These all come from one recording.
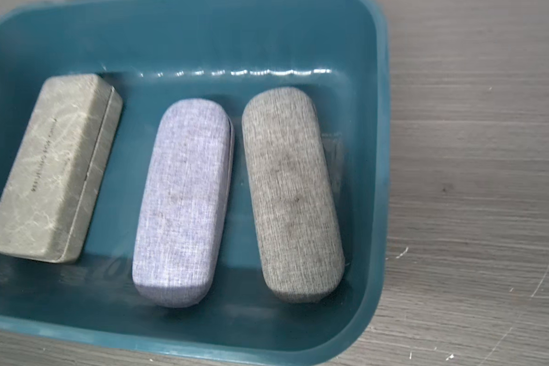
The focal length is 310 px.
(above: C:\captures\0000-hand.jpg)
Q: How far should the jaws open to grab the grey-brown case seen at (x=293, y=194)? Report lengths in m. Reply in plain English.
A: A grasp on the grey-brown case seen at (x=293, y=194) requires a jaw opening of about 0.056 metres.
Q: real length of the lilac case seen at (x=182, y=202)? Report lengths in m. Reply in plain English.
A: The overall length of the lilac case seen at (x=182, y=202) works out to 0.151 metres.
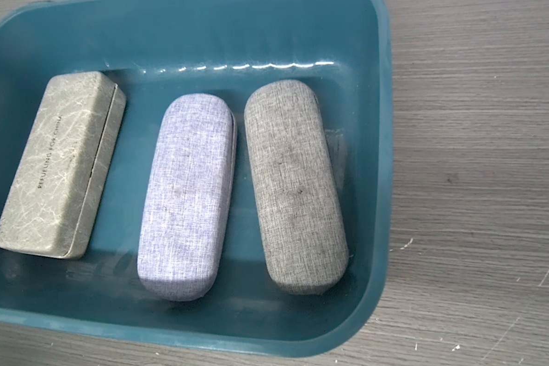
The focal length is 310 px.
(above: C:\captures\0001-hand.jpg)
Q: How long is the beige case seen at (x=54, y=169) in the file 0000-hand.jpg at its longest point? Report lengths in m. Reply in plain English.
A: The real-world length of the beige case seen at (x=54, y=169) in the file 0000-hand.jpg comes to approximately 0.151 metres.
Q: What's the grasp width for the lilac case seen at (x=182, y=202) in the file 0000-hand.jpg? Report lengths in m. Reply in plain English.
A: Edge to edge, the lilac case seen at (x=182, y=202) in the file 0000-hand.jpg spans 0.062 metres.
